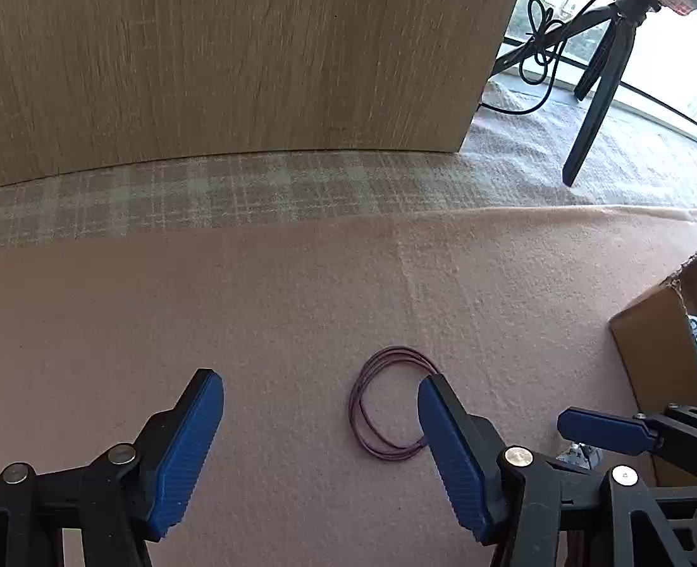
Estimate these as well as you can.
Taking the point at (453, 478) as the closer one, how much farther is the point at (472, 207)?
15.4 cm.
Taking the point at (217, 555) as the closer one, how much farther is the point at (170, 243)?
5.4 cm.
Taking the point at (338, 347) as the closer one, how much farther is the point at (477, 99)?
4.5 cm.
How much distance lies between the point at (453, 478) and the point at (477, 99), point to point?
22.9 cm.
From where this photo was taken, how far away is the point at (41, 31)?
11.3 cm.
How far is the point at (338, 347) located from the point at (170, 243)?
10.0 cm.
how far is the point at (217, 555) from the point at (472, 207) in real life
23.9 cm.
